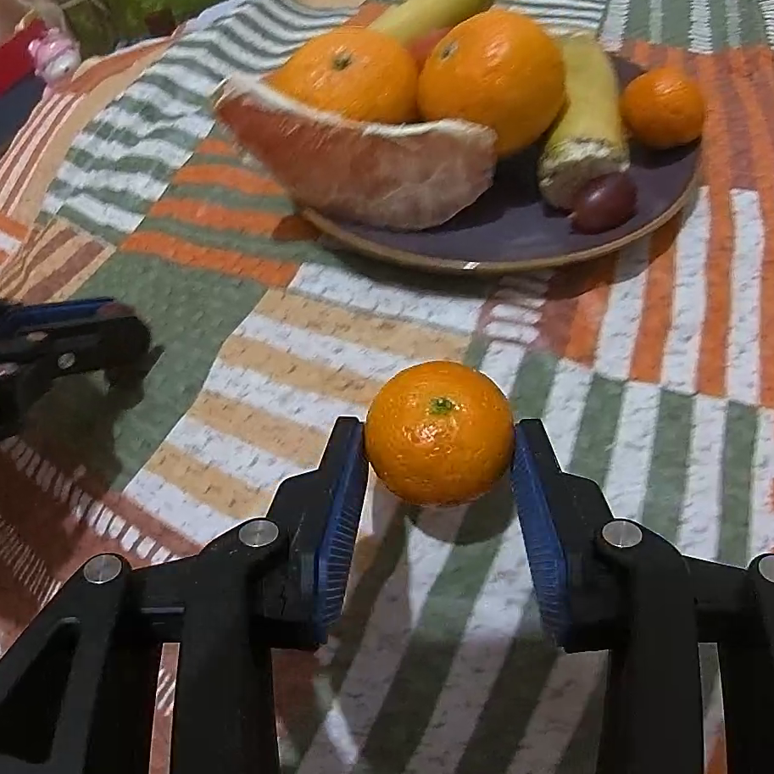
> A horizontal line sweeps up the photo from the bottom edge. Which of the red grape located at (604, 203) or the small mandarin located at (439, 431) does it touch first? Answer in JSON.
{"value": "the small mandarin"}
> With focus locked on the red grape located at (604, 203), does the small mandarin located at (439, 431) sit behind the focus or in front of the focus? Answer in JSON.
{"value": "in front of the focus"}
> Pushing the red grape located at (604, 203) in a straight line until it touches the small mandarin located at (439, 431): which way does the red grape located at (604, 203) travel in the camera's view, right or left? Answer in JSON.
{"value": "left"}
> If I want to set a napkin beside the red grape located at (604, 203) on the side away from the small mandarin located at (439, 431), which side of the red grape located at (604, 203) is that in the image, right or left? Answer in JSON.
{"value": "right"}
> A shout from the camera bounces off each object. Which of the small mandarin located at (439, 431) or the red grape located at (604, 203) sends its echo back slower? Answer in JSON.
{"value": "the red grape"}
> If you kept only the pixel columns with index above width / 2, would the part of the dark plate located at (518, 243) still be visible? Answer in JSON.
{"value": "yes"}
